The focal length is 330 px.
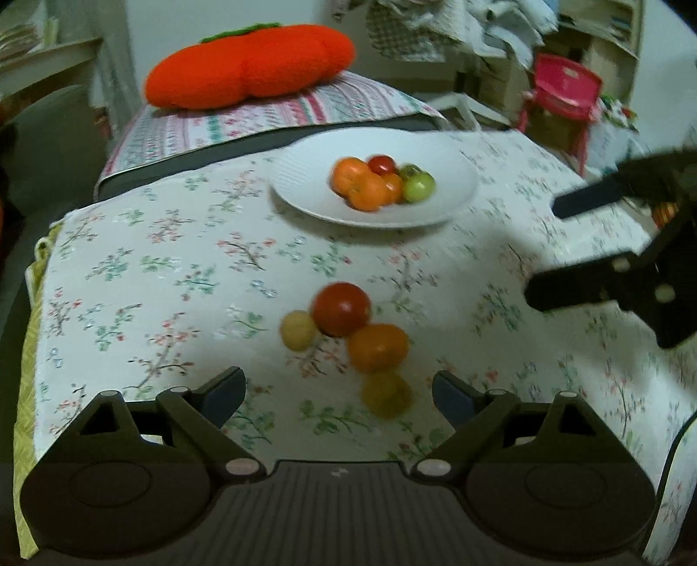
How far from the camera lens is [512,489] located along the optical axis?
48 mm

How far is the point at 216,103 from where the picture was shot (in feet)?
1.254

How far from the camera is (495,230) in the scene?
304 mm

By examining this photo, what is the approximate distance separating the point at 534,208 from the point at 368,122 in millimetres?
269

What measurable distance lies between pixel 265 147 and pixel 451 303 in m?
0.326

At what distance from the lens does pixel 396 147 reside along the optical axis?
36.2 cm

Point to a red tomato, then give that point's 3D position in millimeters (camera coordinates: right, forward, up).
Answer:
(341, 308), at (2, 206, -7)

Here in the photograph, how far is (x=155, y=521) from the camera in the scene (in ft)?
0.128

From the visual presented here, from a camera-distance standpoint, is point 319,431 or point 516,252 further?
point 516,252

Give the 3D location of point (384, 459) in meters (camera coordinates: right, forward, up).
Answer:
(0.026, 0.169, -0.093)

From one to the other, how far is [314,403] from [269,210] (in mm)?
206

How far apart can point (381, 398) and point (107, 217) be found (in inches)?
13.78

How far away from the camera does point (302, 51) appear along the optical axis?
0.357 meters

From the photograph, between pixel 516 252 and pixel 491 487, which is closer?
pixel 491 487

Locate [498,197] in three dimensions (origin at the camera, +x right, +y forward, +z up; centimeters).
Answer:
(19.4, 34.8, 12.2)

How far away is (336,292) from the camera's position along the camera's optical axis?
211mm

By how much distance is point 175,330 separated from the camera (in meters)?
0.226

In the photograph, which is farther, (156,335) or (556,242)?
(556,242)
